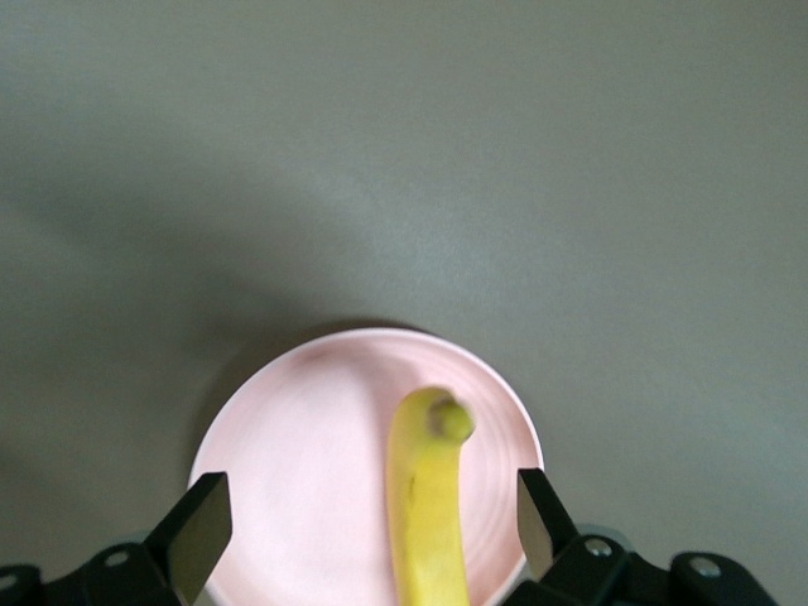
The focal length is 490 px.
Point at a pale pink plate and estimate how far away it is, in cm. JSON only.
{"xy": [302, 467], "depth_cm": 27.7}
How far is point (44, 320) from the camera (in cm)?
25.2
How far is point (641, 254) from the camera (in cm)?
30.1
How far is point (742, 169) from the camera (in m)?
0.306
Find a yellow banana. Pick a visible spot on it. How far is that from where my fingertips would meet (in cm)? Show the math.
Where the fingertips would meet: at (374, 483), depth ≈ 16.4 cm
Yellow banana: at (429, 505), depth ≈ 23.6 cm
Forward = object depth − fingertip depth = 23.6 − 16.4 = 7.2 cm
Right of the fingertips ≈ 2.2 cm
Down from the fingertips ≈ 3.7 cm
Straight-line distance = √(forward² + right² + down²) = √(7.2² + 2.2² + 3.7²) = 8.4 cm
